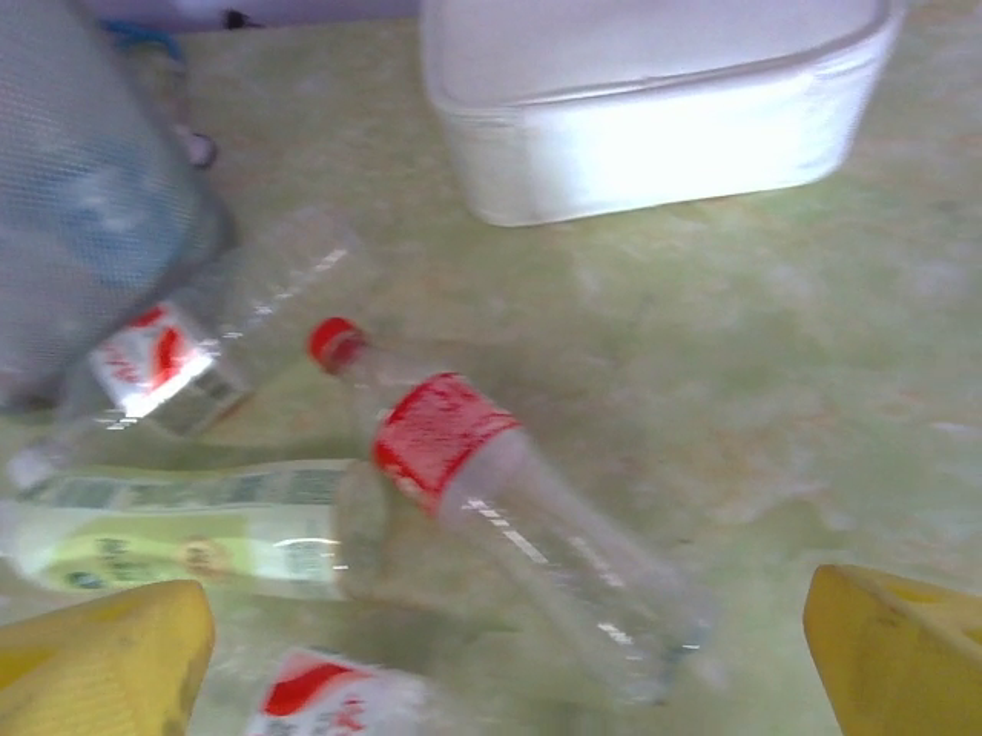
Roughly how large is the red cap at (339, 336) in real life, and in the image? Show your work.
Actual size ≈ 3.0 cm
Edge pixels: (315, 361), (353, 323)
Size in the image = √((353 - 315)² + (361 - 323)²) = 54 px
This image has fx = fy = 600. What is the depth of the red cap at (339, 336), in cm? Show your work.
Distance = focal length · actual size / size in the image = 600 · 3.0 / 54 = 33.3 cm
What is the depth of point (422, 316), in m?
0.38
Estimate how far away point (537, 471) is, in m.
0.28
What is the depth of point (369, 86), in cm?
49.1
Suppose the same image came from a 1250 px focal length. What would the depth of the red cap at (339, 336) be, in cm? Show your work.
Distance = focal length · actual size / size in the image = 1250 · 3.0 / 54 = 69.4 cm
